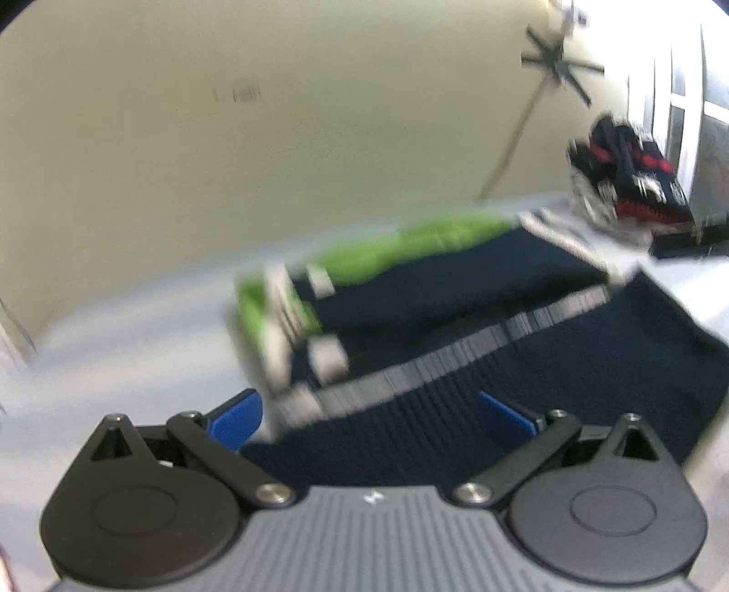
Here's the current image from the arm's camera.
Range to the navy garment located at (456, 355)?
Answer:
24.0 centimeters
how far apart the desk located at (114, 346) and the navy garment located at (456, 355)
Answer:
40.0 centimeters
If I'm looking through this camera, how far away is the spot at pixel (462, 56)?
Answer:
41.4 centimeters
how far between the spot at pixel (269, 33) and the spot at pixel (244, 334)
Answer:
40.9 centimeters
